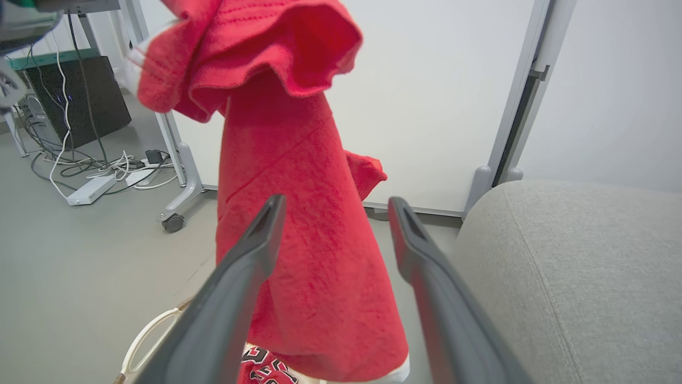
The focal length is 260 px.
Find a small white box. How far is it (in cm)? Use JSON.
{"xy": [98, 185], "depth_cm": 108.1}
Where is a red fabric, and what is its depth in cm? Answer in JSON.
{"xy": [257, 54], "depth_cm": 8.9}
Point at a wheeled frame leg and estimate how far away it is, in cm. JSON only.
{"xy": [169, 217], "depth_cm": 83.1}
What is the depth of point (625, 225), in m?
0.305
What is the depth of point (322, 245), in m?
0.137
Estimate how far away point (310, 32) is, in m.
0.087
